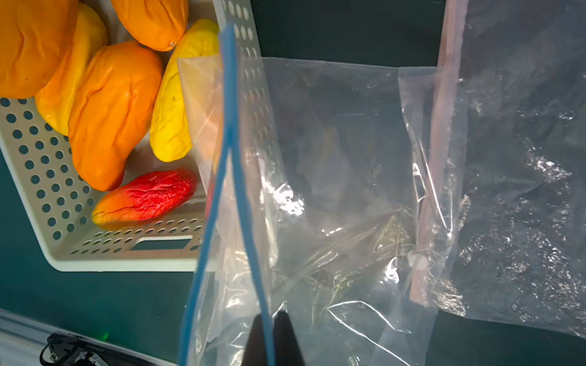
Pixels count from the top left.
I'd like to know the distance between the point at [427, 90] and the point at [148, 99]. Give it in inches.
~9.1 in

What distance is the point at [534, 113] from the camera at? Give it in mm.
~227 mm

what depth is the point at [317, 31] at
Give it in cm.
~23.7 cm

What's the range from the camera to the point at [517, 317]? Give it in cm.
~28.4 cm

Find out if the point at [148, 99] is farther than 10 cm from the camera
Yes

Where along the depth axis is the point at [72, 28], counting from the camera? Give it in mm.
~234 mm

